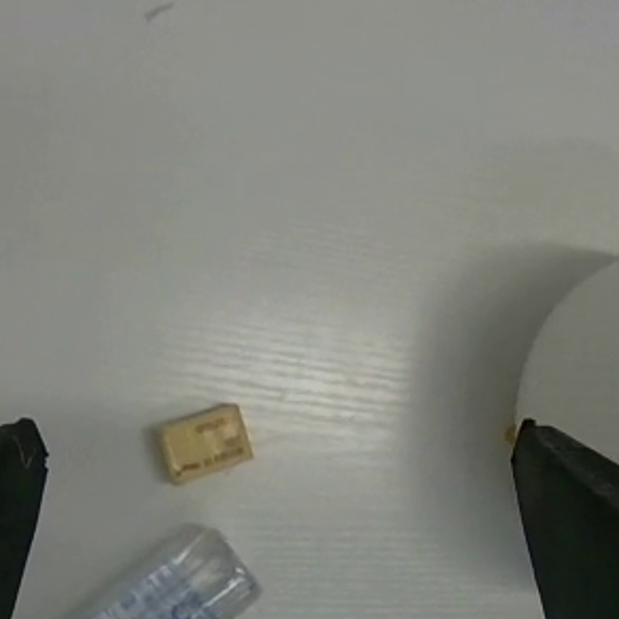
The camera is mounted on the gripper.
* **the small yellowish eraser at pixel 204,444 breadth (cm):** 3.2
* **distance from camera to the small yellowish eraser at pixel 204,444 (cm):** 31.5
